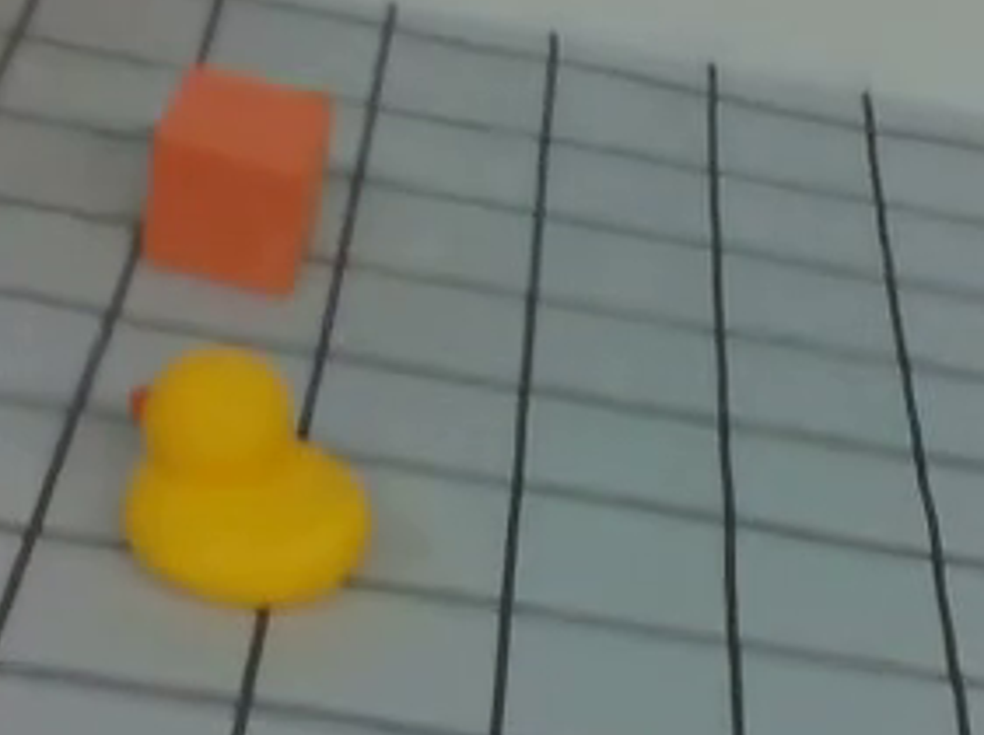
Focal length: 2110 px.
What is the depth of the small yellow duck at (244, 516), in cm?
37.5
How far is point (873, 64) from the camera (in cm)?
57.7
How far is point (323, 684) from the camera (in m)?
0.376
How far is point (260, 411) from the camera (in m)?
0.377
